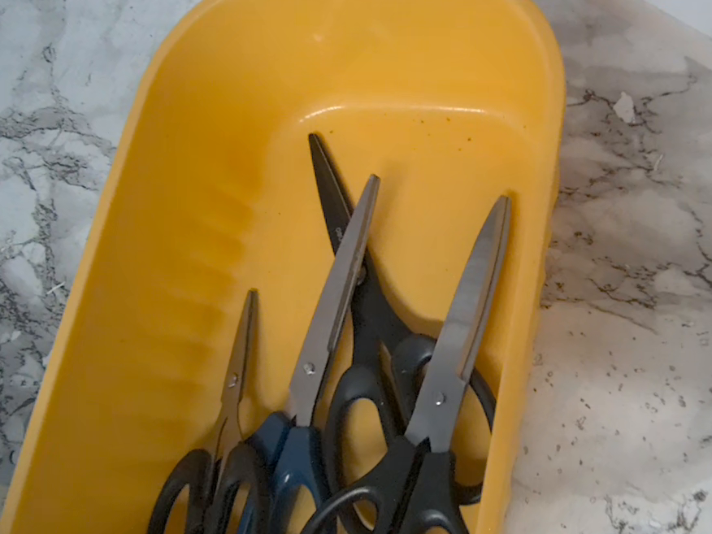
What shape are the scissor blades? They are long and narrow, tapering toward the tips.
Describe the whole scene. A yellow-orange plastic container with rounded corners sits on a white and grey marble-patterned surface. Inside it are four pairs of scissors with their blades pointing toward the top of the picture; one has blue handles and the others have black ones. The surface to the right has small dark specks on it.
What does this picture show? Several pairs of scissors with dark and blue handles lie in a yellow-orange plastic container on a marble-patterned surface.
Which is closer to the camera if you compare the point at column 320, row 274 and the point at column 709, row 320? the point at column 709, row 320
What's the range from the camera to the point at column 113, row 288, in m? 0.228 m
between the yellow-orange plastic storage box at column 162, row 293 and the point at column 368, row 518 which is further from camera the yellow-orange plastic storage box at column 162, row 293
